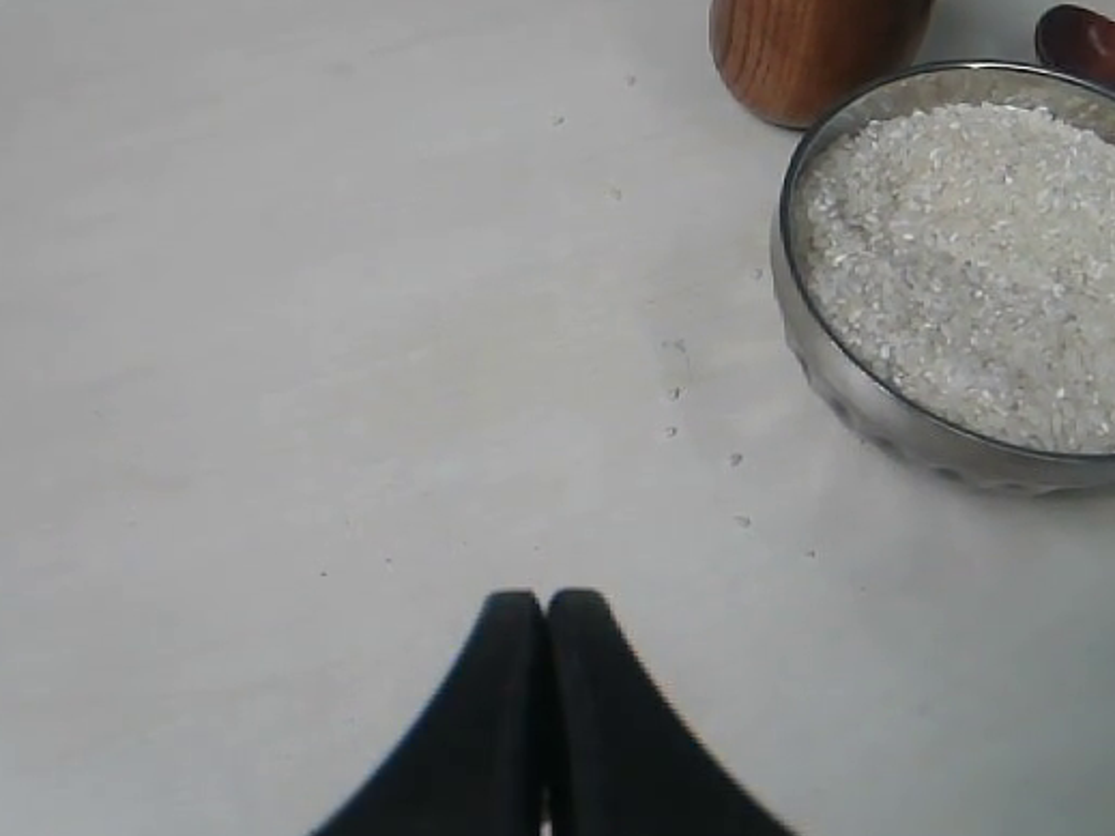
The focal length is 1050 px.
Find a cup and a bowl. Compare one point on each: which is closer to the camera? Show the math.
Cup: pixel (819, 3), depth ~ 34.8 cm
Bowl: pixel (901, 426), depth ~ 28.5 cm
Comparison: 28.5 < 34.8
Answer: bowl
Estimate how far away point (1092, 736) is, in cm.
30.0
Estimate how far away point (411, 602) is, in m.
0.315
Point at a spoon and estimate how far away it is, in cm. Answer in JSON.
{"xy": [1081, 41], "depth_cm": 43.3}
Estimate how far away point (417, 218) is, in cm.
38.6
